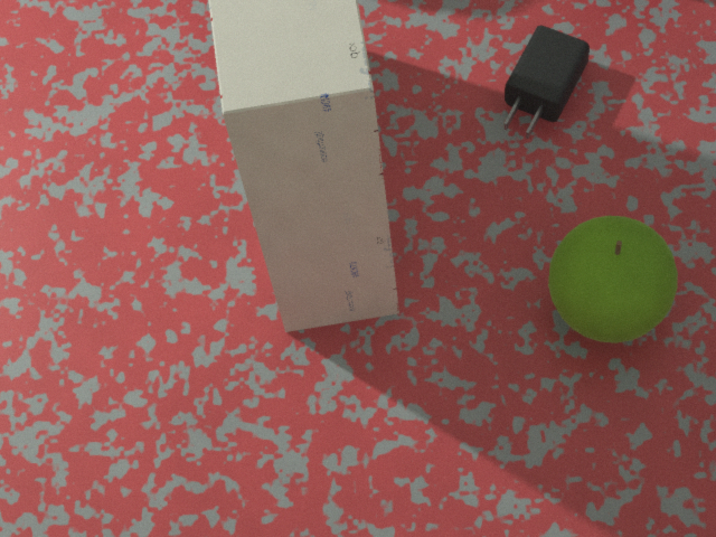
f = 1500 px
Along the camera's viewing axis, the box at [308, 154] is 24.0 in out.
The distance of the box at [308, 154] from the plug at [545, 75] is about 8.9 in.
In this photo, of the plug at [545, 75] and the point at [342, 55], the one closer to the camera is the point at [342, 55].
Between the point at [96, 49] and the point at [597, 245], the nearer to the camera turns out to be the point at [597, 245].
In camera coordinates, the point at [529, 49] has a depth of 31.5 in.
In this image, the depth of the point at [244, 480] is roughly 28.6 in.
